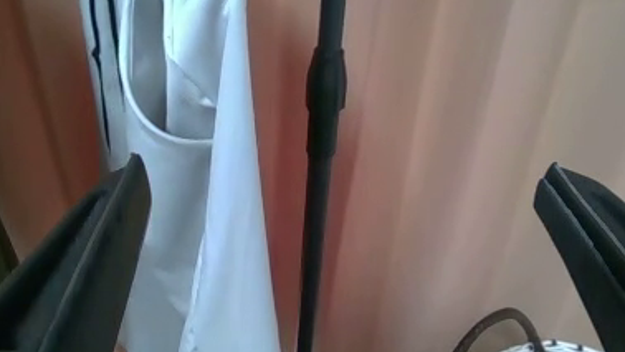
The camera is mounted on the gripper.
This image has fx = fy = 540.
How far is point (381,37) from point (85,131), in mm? 393 millimetres.
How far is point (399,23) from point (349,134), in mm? 152 millimetres.
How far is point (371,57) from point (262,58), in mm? 129 millimetres.
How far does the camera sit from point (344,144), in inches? 27.5 inches.
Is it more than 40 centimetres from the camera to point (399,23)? Yes.
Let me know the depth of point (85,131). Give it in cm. 68.8 centimetres.
